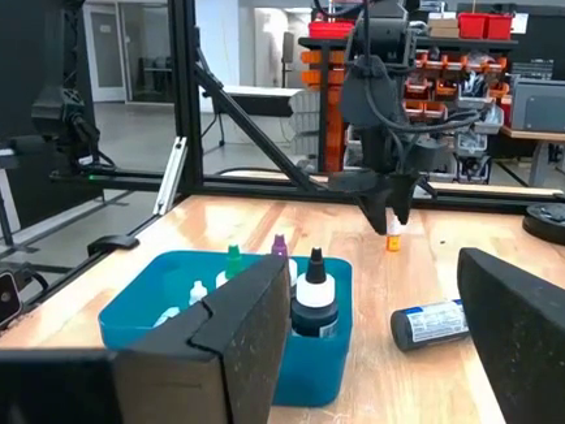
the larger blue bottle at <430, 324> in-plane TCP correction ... 75 mm to the right and 189 mm down
